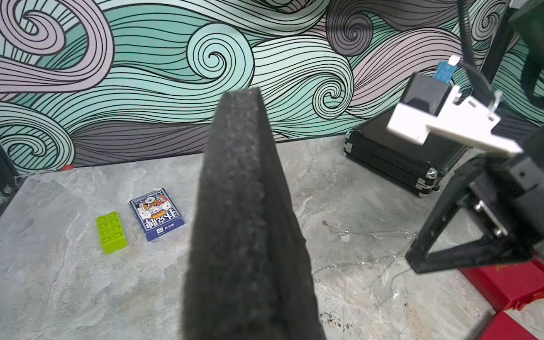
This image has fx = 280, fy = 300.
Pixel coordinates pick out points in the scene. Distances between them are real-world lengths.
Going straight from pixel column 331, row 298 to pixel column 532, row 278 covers 27.2 centimeters.
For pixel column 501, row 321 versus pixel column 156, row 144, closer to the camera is pixel column 501, row 321.
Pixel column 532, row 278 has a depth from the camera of 34.4 centimeters.
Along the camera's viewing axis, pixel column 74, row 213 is 51.5 centimeters out.
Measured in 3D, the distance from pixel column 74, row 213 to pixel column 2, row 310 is 16.3 centimeters.
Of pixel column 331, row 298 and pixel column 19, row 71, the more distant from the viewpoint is pixel column 19, row 71.
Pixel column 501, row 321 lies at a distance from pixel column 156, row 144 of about 68.6 centimeters.
